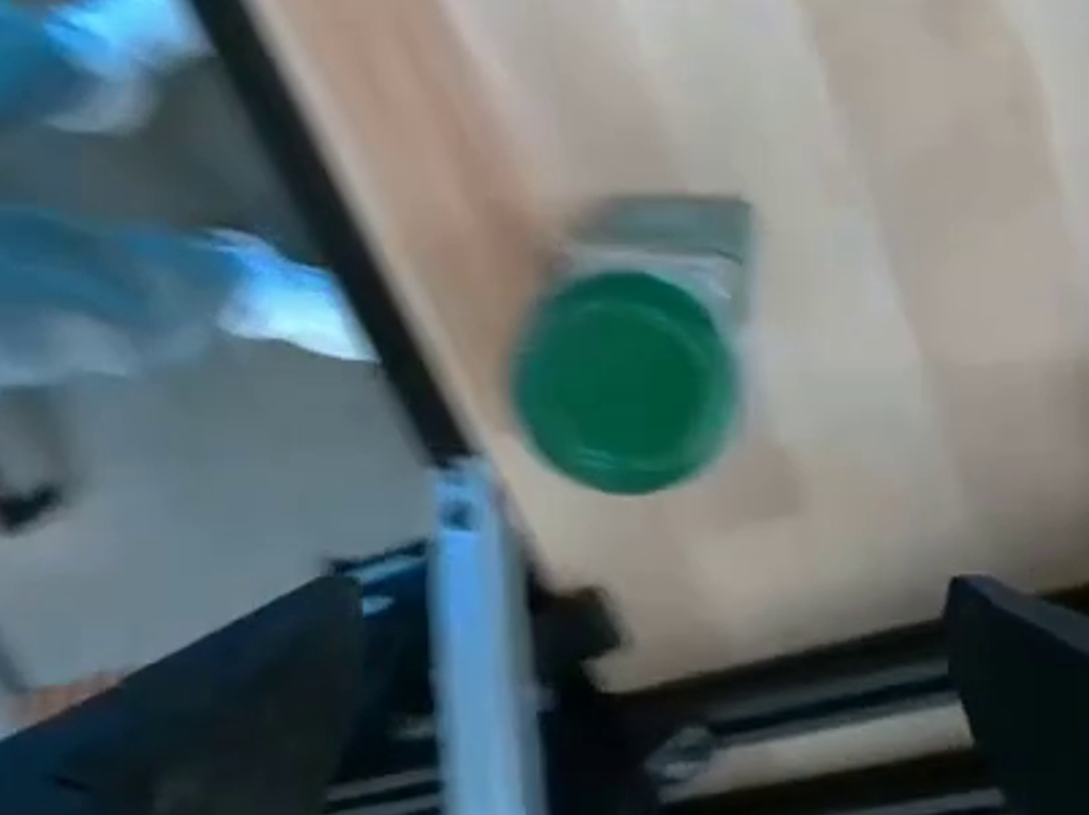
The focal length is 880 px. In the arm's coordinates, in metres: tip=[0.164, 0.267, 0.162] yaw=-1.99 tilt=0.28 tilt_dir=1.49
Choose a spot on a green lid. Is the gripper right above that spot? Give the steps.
Green lid: at (627, 372)
Where the gripper would land: (718, 424)
Gap right in the image ≈ -0.018 m
Gap up in the image ≈ 0.008 m
Image right, in the arm's axes = (cos(yaw), sin(yaw)) = (cos(-1.99), sin(-1.99)) = (-0.407, -0.913)
Image up, in the arm's axes = (-sin(yaw), cos(yaw)) = (0.913, -0.407)
Move = gap right × image right + gap up × image up = -0.018 × (-0.407, -0.913) + 0.008 × (0.913, -0.407) = (0.015, 0.013) m
Target = tip + move = (0.164, 0.267) + (0.015, 0.013) = (0.179, 0.280) m
Length of the move = √(0.015² + 0.013²) = 0.01985 m
Lined up (within 0.02 m)? 0.01985 < 0.02, so yes
